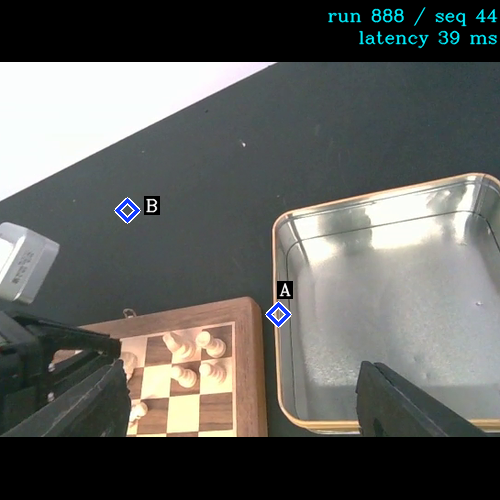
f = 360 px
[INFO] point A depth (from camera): 0.29 meters
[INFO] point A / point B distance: 0.31 meters
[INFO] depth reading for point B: 0.51 meters
